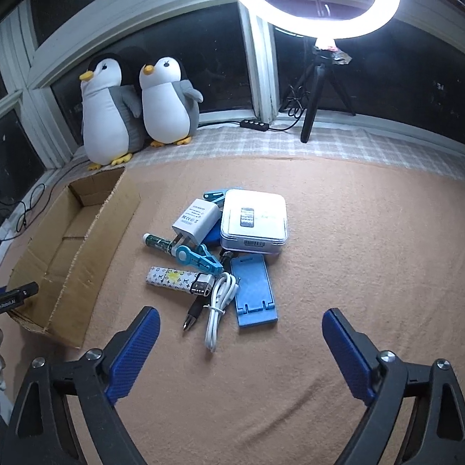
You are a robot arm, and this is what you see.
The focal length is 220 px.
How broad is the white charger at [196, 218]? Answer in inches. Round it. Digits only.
2

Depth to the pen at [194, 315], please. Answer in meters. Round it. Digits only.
0.20

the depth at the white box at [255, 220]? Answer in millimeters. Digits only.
230

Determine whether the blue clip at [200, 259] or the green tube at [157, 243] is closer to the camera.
blue clip

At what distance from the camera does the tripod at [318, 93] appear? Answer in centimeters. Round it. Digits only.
31

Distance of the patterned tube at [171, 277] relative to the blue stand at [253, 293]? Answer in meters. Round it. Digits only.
0.09

